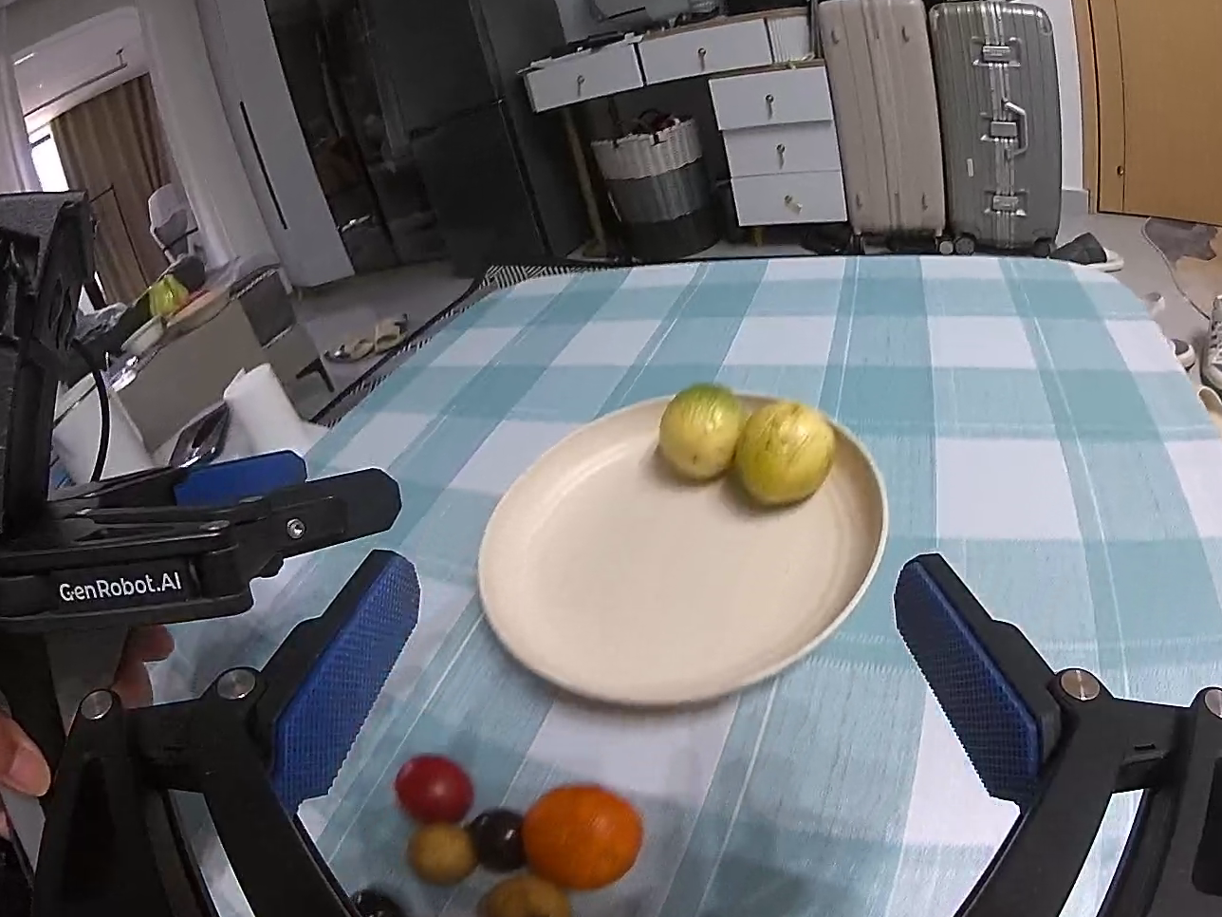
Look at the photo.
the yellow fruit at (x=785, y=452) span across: 45 millimetres
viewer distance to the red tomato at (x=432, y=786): 172 millimetres
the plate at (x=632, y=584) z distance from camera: 269 millimetres
